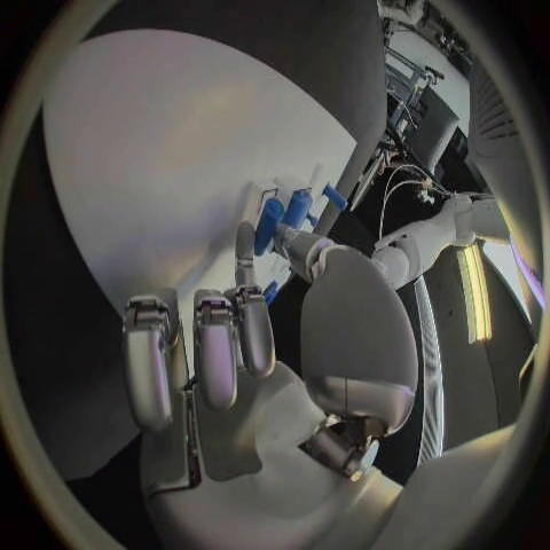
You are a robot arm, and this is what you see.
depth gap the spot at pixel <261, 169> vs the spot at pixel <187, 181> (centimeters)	3.9
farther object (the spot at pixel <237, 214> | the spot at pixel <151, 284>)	spot at pixel <237, 214>
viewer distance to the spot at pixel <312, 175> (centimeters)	18.1
